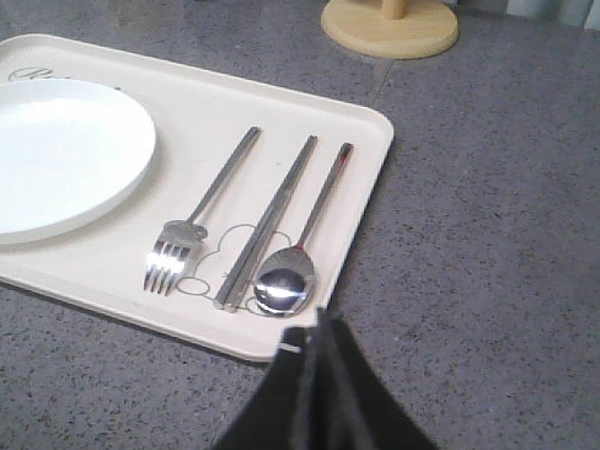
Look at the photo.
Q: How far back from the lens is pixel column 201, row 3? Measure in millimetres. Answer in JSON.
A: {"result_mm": 682}
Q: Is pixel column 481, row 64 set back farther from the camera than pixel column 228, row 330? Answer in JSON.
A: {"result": true}
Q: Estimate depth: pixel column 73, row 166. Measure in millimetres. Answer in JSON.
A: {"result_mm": 461}
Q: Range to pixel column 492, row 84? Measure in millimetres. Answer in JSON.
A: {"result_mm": 583}
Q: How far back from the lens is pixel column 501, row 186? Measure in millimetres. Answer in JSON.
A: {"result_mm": 473}
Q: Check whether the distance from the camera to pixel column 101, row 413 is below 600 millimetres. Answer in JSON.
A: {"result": true}
